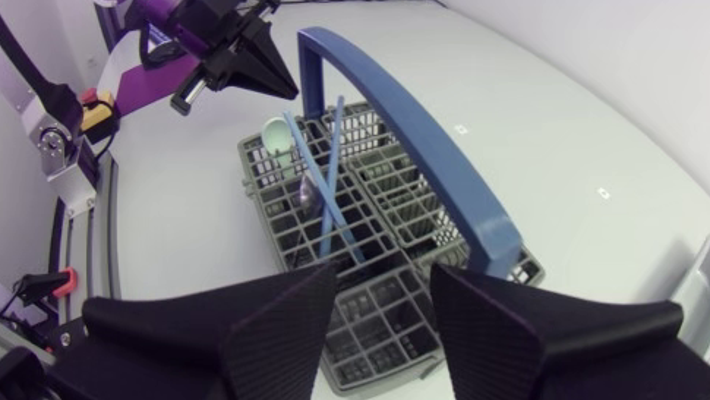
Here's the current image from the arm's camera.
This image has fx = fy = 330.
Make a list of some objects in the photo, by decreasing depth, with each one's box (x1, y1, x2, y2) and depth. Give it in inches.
1. metal spoon: [299, 171, 322, 220]; 9.0 in
2. blue plastic utensil: [284, 111, 365, 264]; 8.8 in

